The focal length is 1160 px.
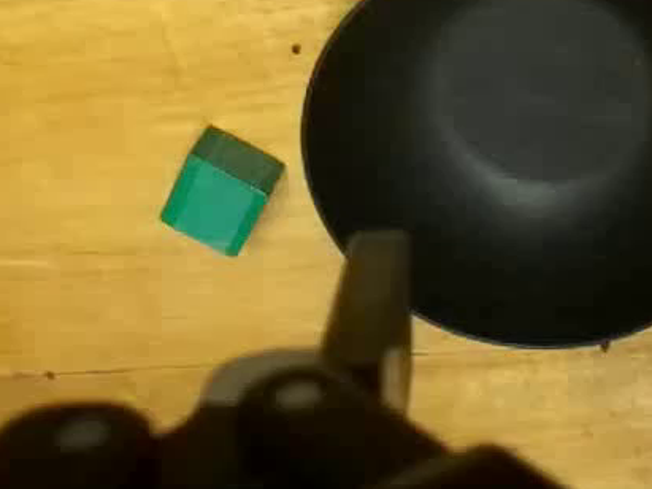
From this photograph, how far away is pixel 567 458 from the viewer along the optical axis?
1.931 feet

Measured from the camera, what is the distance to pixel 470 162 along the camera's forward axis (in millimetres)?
503

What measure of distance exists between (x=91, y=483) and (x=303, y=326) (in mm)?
478

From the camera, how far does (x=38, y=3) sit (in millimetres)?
522

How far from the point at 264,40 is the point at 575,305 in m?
0.174

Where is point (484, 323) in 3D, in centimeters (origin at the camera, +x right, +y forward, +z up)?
(6.8, 49.6, -3.4)

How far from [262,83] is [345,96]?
5.9 cm

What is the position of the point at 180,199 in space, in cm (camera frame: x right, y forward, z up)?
(-6.4, 54.2, 2.1)

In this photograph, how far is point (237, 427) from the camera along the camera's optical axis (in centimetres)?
11.5

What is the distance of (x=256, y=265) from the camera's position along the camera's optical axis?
56.9cm

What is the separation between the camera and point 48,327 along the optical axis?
0.625m

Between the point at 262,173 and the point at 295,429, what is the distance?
16.64 inches

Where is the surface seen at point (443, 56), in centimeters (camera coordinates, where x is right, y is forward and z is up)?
(4.9, 48.0, 7.8)

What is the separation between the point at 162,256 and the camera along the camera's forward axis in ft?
1.894

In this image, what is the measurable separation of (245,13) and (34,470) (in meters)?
0.410

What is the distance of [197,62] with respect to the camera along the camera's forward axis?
517 millimetres

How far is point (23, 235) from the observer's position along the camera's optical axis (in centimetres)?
59.7
